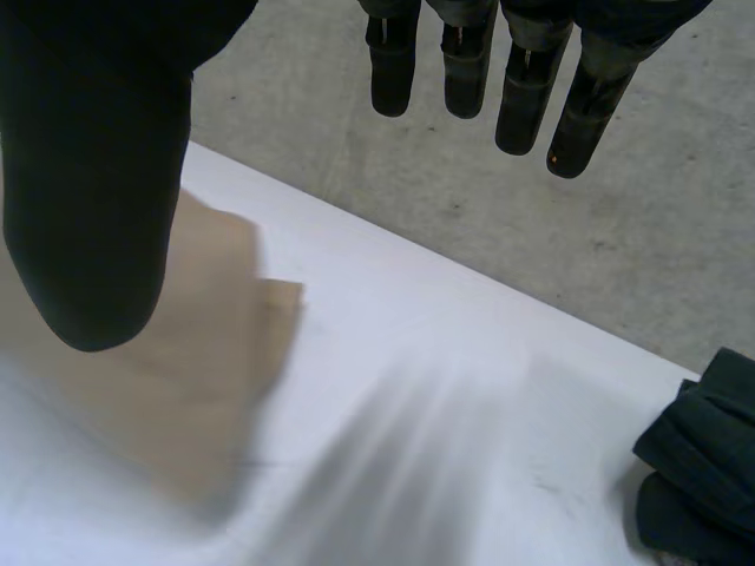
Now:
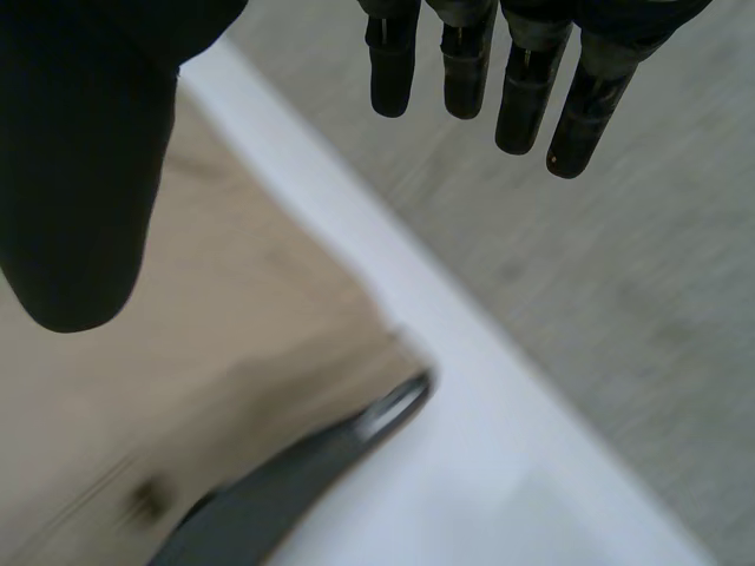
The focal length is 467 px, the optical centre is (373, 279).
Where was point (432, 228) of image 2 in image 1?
[386, 175]
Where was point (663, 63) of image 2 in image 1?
out of view
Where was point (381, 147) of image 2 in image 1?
[313, 124]
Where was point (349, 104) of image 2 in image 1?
[269, 97]
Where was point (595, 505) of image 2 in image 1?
[613, 344]
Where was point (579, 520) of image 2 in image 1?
[604, 358]
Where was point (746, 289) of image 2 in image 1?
[661, 114]
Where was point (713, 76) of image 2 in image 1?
out of view
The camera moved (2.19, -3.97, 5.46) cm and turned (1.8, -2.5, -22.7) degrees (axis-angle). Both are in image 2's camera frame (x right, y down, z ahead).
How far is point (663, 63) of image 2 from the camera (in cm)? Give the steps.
In image 1: out of view, so can't triangulate
Estimated depth ≈ 51.2 cm
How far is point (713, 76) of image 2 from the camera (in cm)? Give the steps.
In image 1: out of view, so can't triangulate
Estimated depth ≈ 49.2 cm
